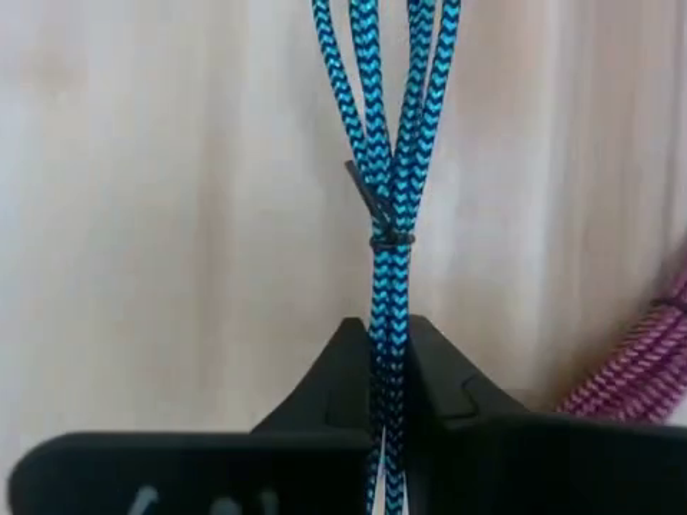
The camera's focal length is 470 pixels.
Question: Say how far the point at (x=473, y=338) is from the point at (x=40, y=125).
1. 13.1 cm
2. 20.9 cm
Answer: 1.

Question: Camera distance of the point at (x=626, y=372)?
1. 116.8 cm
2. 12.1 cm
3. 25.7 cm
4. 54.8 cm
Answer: 2.

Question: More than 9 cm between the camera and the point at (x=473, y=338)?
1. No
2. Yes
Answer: 2.

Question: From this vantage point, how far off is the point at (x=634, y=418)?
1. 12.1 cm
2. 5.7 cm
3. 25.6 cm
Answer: 1.

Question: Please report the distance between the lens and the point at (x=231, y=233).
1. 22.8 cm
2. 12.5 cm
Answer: 2.

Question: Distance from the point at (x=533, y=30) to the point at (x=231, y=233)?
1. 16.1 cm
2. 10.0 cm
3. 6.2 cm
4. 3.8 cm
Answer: 2.

